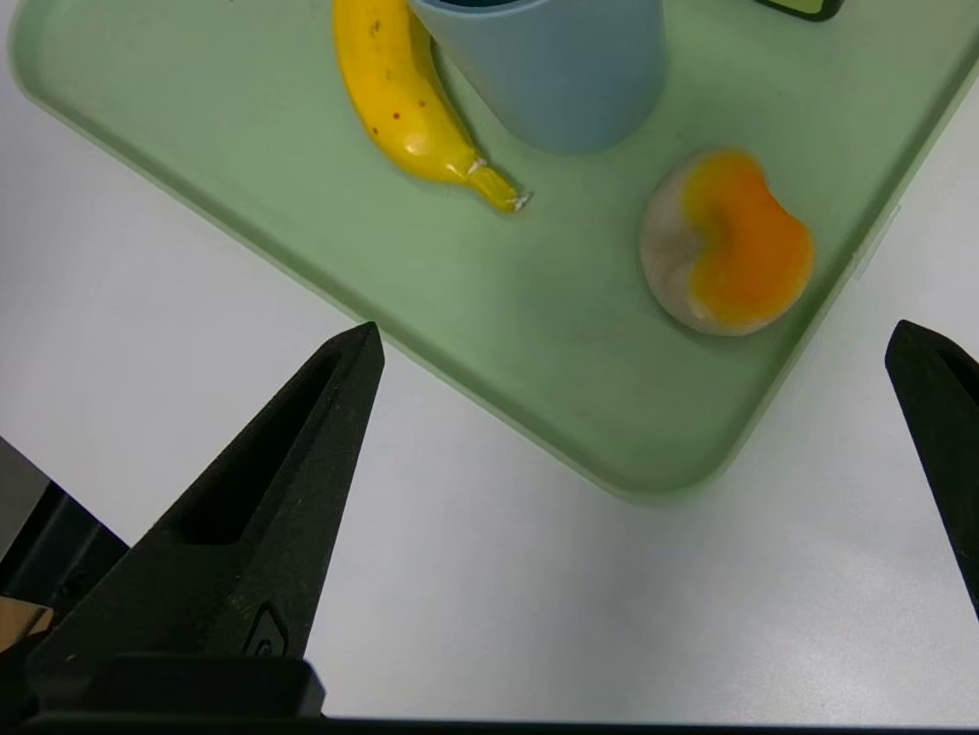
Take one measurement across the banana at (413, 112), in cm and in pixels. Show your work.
Actual size ≈ 3.1 cm
Endpoints: (371, 138), (443, 94)
Size in the image = √((443 - 371)² + (138 - 94)²) = 84 px
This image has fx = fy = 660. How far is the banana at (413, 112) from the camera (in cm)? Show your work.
Distance = focal length · actual size / size in the image = 660 · 3.1 / 84 = 24.4 cm
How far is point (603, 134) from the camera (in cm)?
23.9
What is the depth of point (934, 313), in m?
0.23
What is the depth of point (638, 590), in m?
0.24
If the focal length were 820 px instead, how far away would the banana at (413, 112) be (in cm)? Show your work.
Distance = focal length · actual size / size in the image = 820 · 3.1 / 84 = 30.3 cm
